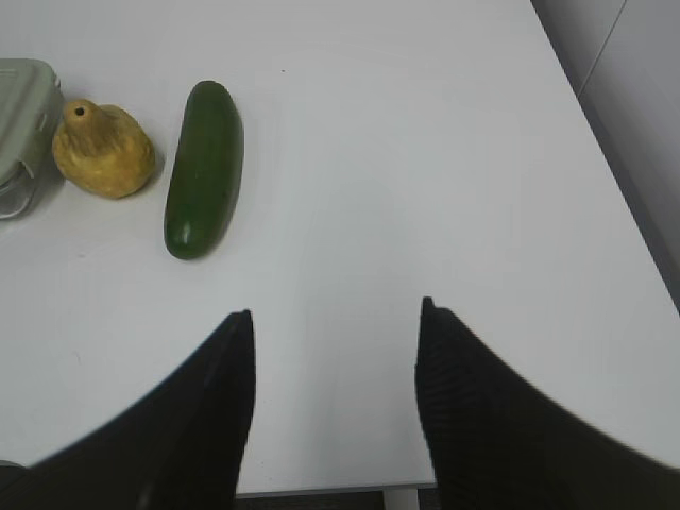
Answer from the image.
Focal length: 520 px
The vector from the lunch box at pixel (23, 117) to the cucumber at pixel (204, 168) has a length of 5.4 in.
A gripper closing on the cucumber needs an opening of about 2.1 in.
